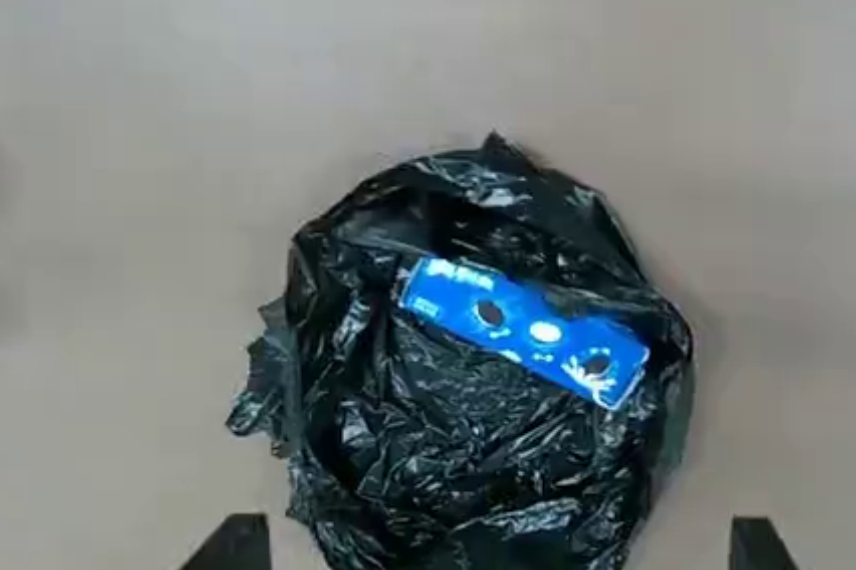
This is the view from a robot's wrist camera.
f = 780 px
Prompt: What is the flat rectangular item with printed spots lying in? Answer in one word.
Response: Bag

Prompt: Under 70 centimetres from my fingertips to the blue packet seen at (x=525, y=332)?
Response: Yes

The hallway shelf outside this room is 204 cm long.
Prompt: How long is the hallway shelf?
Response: 204 cm

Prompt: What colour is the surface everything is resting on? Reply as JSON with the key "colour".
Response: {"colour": "beige"}

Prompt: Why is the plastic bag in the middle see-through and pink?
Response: It isn't; the bag is black.

